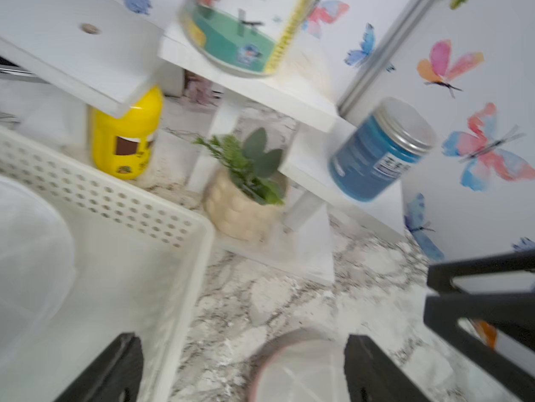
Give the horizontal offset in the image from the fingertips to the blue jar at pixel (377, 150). 12.6 centimeters right or so.
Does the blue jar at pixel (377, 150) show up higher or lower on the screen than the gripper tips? The blue jar at pixel (377, 150) is higher in the image.
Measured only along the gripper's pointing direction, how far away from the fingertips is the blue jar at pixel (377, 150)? 18.7 centimeters more.
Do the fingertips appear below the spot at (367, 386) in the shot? No.
